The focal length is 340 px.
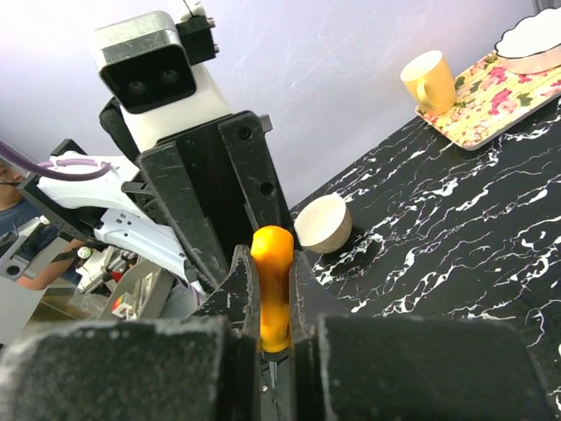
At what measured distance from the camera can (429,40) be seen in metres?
0.699

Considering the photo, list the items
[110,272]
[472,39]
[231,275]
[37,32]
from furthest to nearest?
[110,272] > [472,39] > [37,32] > [231,275]

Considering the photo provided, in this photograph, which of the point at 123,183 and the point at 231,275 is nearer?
the point at 231,275

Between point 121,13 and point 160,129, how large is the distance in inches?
21.88

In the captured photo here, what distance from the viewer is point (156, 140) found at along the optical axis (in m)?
0.197

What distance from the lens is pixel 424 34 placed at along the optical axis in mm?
691

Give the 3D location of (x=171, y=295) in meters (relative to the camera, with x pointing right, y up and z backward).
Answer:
(-0.300, -0.215, -0.912)

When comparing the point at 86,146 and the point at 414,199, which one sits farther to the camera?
the point at 86,146

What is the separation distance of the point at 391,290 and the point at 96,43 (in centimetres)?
47.0

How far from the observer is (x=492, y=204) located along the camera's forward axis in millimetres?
493

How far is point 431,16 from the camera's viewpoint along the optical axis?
26.52 inches

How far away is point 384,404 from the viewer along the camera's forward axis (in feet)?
0.106

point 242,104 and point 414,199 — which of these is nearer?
point 414,199

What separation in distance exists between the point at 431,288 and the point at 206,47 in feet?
1.398

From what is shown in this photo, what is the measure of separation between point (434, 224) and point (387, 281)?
0.117 meters

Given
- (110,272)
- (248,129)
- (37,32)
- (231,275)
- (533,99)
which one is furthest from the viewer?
(110,272)

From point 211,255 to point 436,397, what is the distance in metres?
0.151

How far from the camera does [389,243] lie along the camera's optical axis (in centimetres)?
56.7

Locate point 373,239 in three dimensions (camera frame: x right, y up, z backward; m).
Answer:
(0.156, -0.044, -0.596)

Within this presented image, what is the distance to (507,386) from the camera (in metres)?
0.034

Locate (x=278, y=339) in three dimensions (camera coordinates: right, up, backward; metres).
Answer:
(-0.003, -0.056, -0.152)

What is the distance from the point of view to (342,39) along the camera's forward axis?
67.6 centimetres

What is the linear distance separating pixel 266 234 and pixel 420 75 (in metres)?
0.620
